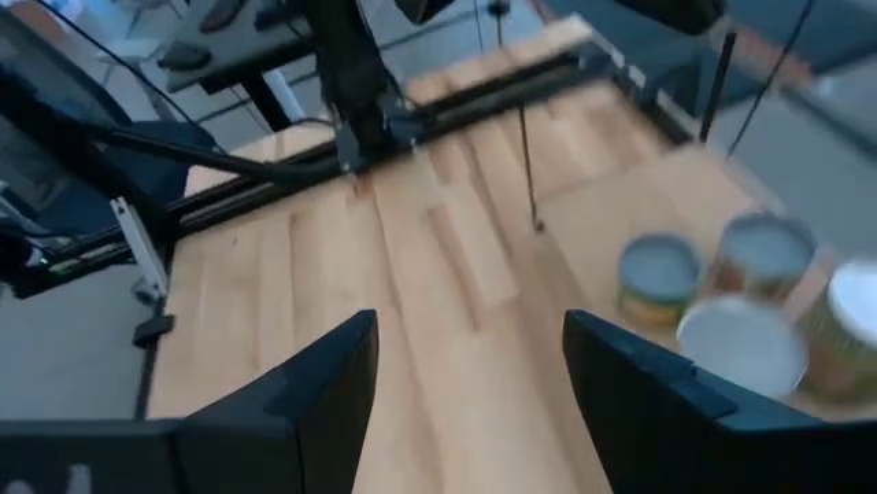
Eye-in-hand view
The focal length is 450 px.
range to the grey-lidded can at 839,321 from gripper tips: 288 millimetres
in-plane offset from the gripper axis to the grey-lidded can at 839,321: right 236 millimetres, then down 81 millimetres
